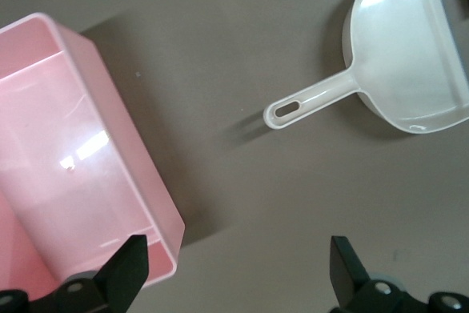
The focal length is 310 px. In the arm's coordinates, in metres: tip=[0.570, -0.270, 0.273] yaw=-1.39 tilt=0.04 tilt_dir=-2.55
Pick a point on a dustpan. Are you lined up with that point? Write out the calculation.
Dustpan: pixel (408, 61)
Where the gripper would land: (248, 156)
Offset right in the image ~ 0.225 m
Offset up in the image ~ 0.128 m
Image right, in the arm's axes = (cos(yaw), sin(yaw)) = (cos(-1.39), sin(-1.39)) = (0.180, -0.984)
Image up, in the arm's axes = (-sin(yaw), cos(yaw)) = (0.984, 0.180)
Move = offset right * image right + offset up * image up = 0.225 * (0.180, -0.984) + 0.128 * (0.984, 0.180) = (0.166, -0.198) m
New position = tip + move = (0.570, -0.270) + (0.166, -0.198) = (0.736, -0.468) m
Length of the move = sqrt(0.166**2 + (-0.198)**2) = 0.258 m
Lined up (within 0.02 m)? 0.258 >= 0.02, so no
